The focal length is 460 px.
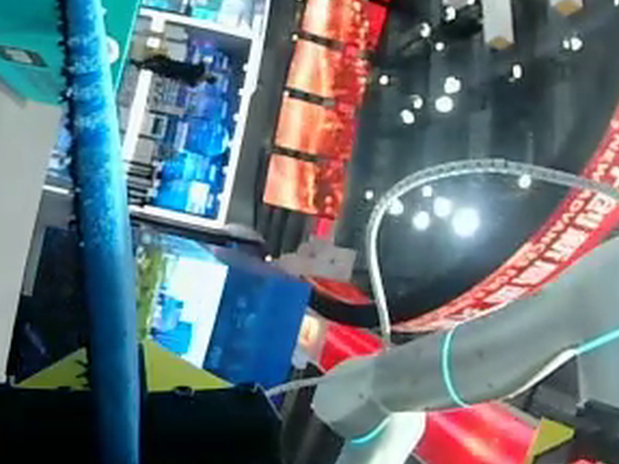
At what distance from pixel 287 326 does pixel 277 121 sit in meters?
4.92

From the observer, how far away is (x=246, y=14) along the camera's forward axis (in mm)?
6254

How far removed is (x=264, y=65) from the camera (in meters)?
6.56

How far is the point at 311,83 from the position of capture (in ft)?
22.37

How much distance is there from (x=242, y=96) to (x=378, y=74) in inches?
90.44

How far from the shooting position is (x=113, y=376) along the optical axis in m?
0.06

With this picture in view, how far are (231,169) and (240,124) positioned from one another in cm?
68.6

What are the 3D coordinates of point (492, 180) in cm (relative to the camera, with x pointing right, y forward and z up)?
(237.1, 543.6, 55.1)

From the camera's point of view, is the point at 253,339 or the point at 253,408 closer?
the point at 253,408

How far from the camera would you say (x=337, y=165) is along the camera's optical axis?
7168 mm

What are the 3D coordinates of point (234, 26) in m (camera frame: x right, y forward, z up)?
(-0.987, 6.222, 3.012)

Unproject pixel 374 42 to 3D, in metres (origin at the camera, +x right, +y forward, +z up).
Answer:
(1.215, 6.983, 2.965)

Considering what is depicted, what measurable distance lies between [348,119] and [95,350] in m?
7.27

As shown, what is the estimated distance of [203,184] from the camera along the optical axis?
6.61 m

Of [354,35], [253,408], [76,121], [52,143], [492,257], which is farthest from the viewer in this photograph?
[354,35]

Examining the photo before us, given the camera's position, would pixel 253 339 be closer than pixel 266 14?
Yes

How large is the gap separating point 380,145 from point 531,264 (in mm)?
3567

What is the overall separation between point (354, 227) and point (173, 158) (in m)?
3.05

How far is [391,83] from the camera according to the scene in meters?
7.03

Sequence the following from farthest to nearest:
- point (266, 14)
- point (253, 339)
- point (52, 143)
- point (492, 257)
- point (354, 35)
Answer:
point (354, 35) > point (266, 14) > point (492, 257) > point (253, 339) > point (52, 143)

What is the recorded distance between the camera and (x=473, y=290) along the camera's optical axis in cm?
491.0

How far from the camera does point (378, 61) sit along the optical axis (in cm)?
705.8

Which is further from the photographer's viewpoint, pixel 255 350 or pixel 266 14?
pixel 266 14
